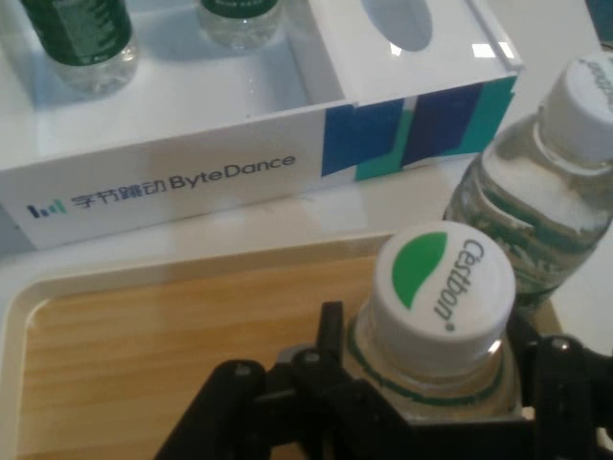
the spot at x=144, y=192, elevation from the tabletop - 0.033m
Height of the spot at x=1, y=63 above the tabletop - 0.055m
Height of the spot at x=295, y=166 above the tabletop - 0.031m
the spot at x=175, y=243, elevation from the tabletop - 0.000m
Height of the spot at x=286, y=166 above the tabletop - 0.033m
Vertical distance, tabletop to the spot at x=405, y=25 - 0.071m
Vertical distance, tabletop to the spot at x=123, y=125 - 0.000m
